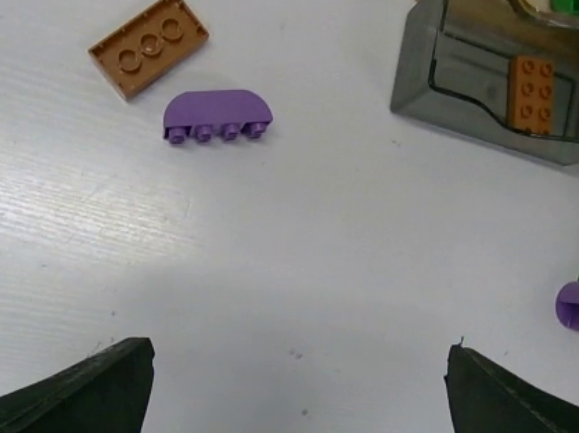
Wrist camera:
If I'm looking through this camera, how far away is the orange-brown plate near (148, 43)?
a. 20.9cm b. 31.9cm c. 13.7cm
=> b
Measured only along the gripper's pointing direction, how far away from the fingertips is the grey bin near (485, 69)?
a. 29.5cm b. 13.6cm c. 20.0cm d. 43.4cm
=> a
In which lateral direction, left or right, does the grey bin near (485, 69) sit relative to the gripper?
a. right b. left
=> a
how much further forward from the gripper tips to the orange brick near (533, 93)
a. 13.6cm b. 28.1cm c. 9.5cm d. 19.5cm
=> b
